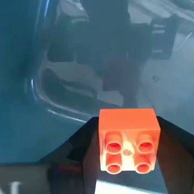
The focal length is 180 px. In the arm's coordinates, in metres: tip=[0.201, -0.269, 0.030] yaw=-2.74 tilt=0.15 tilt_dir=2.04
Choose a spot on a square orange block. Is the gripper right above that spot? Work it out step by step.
Square orange block: pixel (128, 140)
Spot straight below the gripper: (123, 126)
Gap right in the image ≈ 0.000 m
Gap up in the image ≈ 0.005 m (measured in the arm's xy plane; from this camera angle, the point appears below the landing spot)
Image right, in the arm's axes = (cos(yaw), sin(yaw)) = (cos(-2.74), sin(-2.74)) = (-0.920, -0.391)
Image up, in the arm's axes = (-sin(yaw), cos(yaw)) = (0.391, -0.920)
Move = gap right × image right + gap up × image up = 0.000 × (-0.920, -0.391) + 0.005 × (0.391, -0.920) = (0.002, -0.005) m
Goal = tip + move = (0.201, -0.269) + (0.002, -0.005) = (0.203, -0.274) m
Distance to move = √(0.002² + (-0.005)²) = 0.005 m
Lined up (within 0.02 m)? 0.005 < 0.02, so yes
